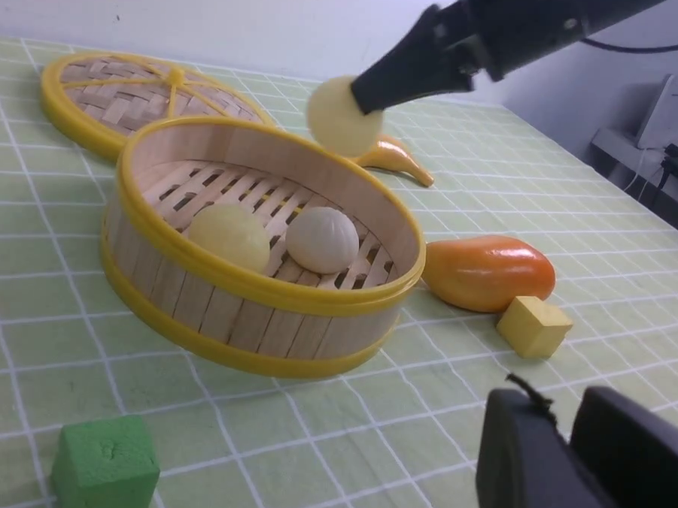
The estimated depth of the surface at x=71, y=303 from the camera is 39.1 cm.
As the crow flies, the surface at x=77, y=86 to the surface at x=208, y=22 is 24.6 cm.
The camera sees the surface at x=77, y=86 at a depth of 56.9 cm.
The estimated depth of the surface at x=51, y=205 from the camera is 45.8 cm.
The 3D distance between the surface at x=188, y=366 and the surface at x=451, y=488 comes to 16.6 cm.
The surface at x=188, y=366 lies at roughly 38.9 cm from the camera.
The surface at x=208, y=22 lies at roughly 77.0 cm from the camera.
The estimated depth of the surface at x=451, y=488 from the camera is 39.2 cm.
